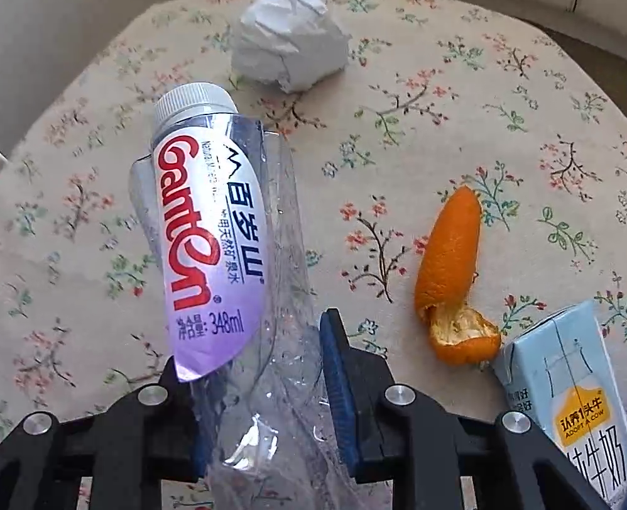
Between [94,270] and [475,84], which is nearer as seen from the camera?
[94,270]

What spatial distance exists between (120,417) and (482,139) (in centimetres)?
24.3

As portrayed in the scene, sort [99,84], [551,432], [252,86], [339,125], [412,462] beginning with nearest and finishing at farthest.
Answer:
[412,462], [551,432], [339,125], [252,86], [99,84]

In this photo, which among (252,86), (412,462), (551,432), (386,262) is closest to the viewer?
(412,462)

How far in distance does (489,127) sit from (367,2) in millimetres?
171

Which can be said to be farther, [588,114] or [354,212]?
[588,114]

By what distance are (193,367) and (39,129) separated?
334 mm

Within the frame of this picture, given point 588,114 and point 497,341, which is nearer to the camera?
point 497,341

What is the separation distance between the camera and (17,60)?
13.46 inches

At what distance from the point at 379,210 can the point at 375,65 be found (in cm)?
12.1

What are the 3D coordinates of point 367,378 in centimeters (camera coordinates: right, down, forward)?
(1.3, 3.0, 9.0)

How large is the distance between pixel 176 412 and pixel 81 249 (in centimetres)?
18.7

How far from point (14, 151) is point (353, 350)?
0.355 metres

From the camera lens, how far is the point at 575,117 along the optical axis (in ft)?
0.778

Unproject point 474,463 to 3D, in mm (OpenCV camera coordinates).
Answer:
(35, 45, 69)

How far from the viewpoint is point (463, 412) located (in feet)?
0.530

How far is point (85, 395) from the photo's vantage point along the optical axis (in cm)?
17.5

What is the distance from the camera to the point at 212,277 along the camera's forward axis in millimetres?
83

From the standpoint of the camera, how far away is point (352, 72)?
25.5 cm

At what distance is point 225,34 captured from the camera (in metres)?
0.294

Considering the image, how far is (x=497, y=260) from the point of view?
195 mm

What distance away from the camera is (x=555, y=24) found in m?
0.670

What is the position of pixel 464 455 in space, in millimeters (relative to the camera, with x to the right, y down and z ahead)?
(32, 42, 69)
